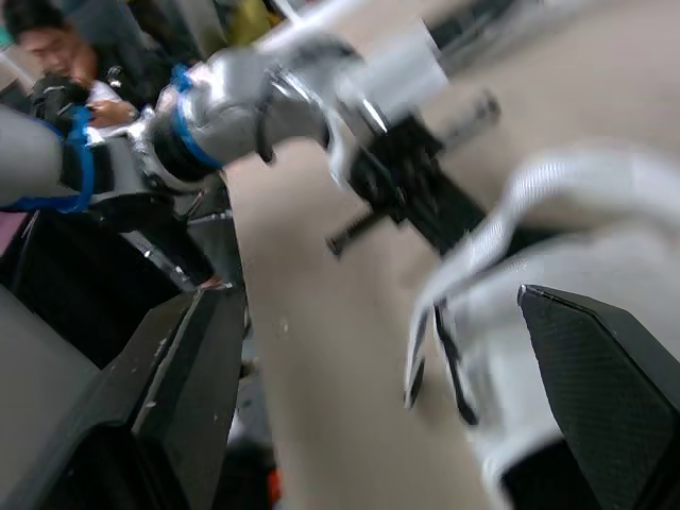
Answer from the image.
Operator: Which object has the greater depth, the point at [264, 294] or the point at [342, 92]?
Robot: the point at [264, 294]
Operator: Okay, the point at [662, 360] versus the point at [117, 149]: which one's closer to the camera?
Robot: the point at [662, 360]
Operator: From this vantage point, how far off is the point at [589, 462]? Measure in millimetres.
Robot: 77 mm
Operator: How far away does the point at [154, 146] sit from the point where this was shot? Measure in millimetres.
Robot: 323 mm
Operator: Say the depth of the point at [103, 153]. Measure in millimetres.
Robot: 337 mm
